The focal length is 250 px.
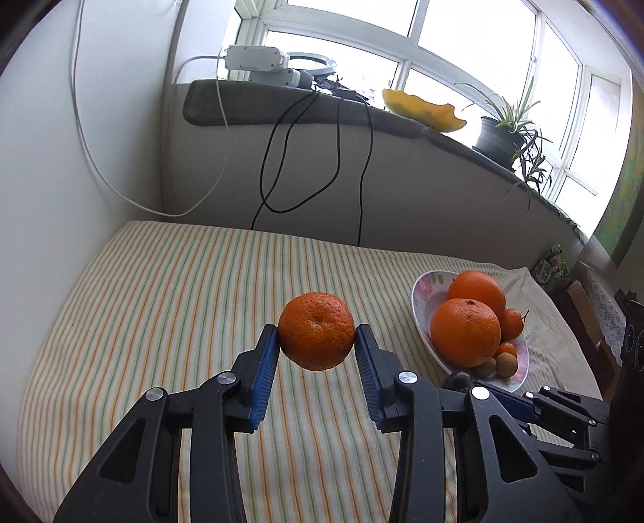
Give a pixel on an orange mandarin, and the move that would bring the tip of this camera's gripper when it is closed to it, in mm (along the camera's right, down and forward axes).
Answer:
(316,329), offset (0, -8, -25)

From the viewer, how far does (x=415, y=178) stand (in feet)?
1.425

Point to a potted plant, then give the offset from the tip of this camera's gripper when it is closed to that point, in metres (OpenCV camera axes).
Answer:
(502, 133), offset (0.463, -0.370, 0.286)

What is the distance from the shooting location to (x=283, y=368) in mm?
185

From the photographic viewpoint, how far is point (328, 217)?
0.467 meters

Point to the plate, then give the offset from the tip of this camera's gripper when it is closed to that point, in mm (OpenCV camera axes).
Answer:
(423, 293), offset (118, -6, 125)

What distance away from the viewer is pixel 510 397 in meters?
0.106

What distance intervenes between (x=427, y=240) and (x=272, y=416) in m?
0.510

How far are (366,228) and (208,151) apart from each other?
0.340 meters

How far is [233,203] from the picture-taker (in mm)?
411

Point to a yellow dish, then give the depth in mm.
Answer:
(423, 110), 366 mm

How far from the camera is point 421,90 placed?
0.929 meters

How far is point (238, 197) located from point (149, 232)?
0.589 feet

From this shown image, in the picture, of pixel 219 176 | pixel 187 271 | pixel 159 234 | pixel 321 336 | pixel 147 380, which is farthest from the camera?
pixel 219 176

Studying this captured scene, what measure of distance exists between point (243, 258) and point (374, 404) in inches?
9.06

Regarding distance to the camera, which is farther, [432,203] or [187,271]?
[432,203]

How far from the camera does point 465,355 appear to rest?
0.569ft

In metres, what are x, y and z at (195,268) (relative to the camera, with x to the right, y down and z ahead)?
(-0.130, 0.000, 0.242)

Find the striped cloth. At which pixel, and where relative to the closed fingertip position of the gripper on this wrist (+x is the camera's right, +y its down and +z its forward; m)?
[181,302], offset (-0.127, -0.002, 0.074)

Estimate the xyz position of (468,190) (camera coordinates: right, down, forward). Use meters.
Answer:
(0.339, -0.173, 0.461)

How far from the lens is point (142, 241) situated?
9.84 inches

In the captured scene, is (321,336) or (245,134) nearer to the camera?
(321,336)
